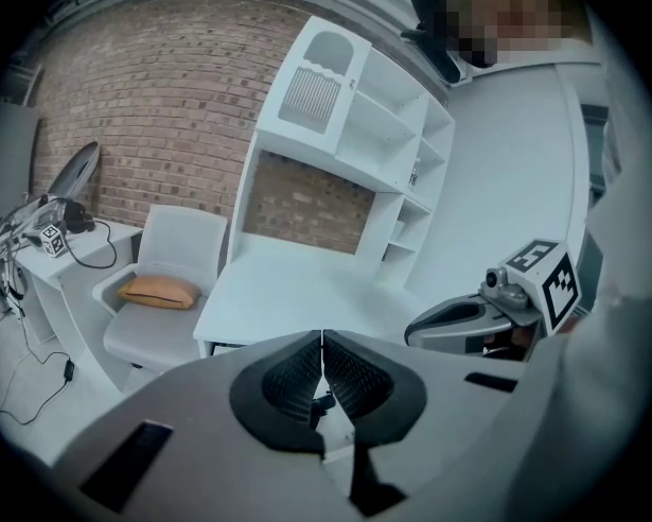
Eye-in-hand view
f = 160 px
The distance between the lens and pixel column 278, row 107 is 397 millimeters.
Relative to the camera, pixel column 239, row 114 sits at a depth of 566 millimeters.
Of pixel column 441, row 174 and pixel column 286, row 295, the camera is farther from pixel column 441, row 174.
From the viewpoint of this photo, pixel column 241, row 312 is 371 millimeters away.
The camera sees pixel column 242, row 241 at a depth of 752 millimeters.
